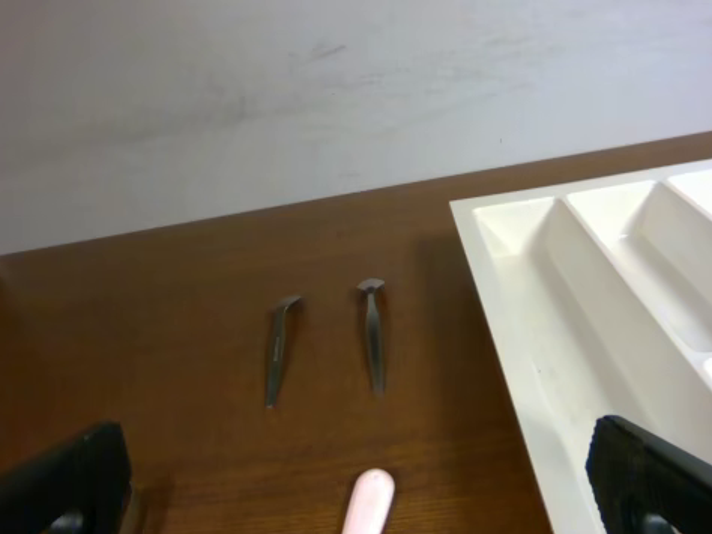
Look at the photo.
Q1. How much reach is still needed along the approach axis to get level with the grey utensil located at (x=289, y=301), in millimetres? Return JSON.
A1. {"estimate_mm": 305}

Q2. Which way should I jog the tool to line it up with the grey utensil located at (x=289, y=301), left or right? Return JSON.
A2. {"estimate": "left"}

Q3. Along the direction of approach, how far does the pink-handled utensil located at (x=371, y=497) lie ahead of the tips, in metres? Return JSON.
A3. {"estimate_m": 0.107}

